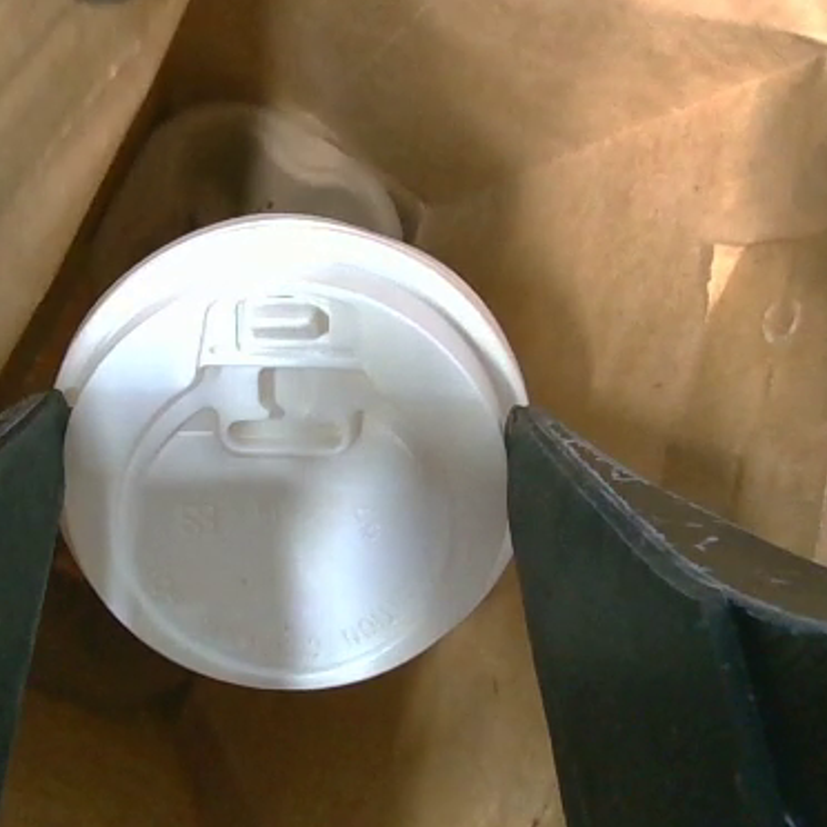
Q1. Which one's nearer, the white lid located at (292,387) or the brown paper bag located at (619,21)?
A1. white lid

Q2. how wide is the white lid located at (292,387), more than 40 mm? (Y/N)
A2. Y

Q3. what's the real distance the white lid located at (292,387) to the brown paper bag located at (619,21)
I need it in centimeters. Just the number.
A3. 10.3

